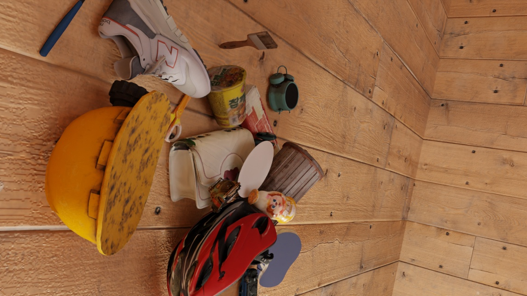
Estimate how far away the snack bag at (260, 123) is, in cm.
105.9
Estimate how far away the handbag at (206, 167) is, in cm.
90.0
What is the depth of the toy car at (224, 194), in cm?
82.0
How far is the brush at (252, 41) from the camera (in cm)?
87.2
